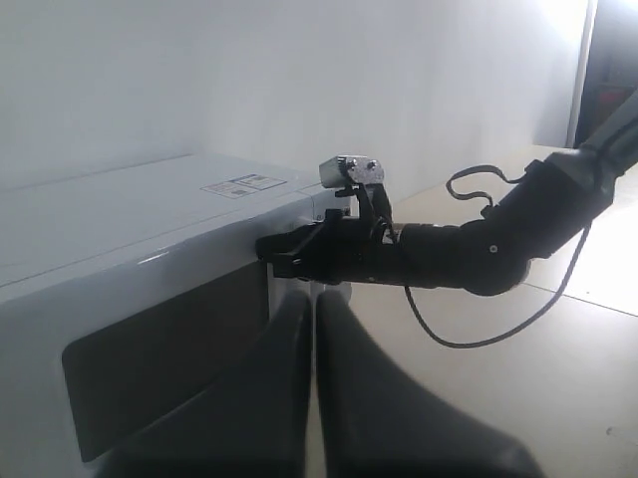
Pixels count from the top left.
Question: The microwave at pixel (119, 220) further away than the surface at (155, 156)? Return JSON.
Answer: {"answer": false}

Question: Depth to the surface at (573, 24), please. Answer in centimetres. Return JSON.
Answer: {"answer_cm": 178.7}

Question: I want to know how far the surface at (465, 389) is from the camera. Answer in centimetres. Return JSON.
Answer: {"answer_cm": 62.4}

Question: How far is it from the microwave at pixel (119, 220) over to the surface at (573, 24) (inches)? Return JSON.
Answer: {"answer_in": 73.0}

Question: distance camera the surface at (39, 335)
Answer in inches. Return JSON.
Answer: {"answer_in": 13.5}

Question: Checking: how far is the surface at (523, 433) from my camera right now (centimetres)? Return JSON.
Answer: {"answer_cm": 55.3}

